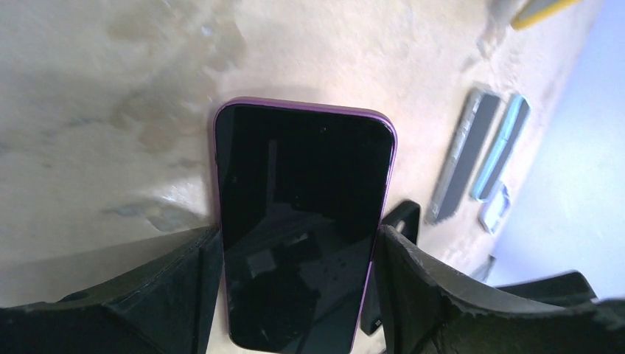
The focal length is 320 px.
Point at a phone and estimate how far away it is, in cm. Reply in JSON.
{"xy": [304, 155], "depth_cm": 12.8}
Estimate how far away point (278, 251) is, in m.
0.147
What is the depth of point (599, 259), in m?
0.681
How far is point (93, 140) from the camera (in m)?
0.102
